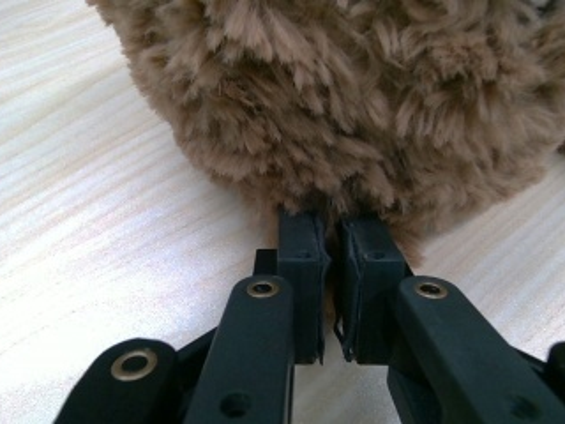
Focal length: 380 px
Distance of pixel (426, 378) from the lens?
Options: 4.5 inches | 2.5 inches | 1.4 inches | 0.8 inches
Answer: 2.5 inches
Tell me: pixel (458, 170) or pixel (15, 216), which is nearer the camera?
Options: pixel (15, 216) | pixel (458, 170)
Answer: pixel (458, 170)
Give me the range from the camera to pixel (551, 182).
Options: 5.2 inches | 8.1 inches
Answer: 5.2 inches
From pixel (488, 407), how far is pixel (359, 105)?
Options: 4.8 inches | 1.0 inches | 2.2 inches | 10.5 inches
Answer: 2.2 inches
